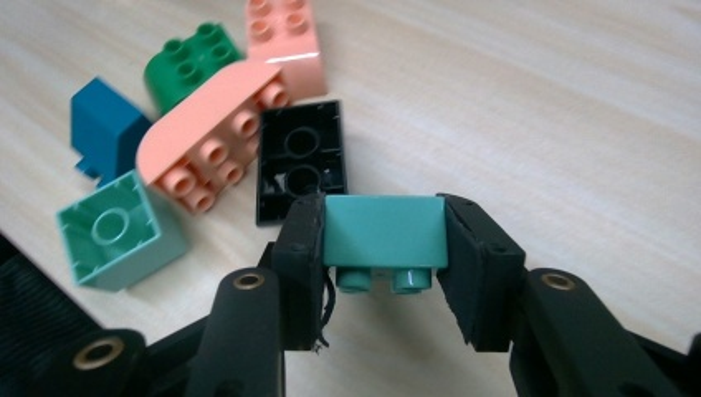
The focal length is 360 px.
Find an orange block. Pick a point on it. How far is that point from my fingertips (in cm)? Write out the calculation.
Where the fingertips would meet: at (378, 219), depth ≈ 11.2 cm
Orange block: at (197, 148), depth ≈ 12.9 cm
Ahead = object depth − fingertip depth = 12.9 − 11.2 = 1.7 cm
Right of the fingertips ≈ -6.4 cm
Down from the fingertips ≈ -2.5 cm
Straight-line distance = √(ahead² + right² + down²) = √(1.7² + (-6.4)² + (-2.5)²) = 7.1 cm
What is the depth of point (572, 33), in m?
0.172
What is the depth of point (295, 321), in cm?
7.6
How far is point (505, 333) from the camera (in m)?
0.075
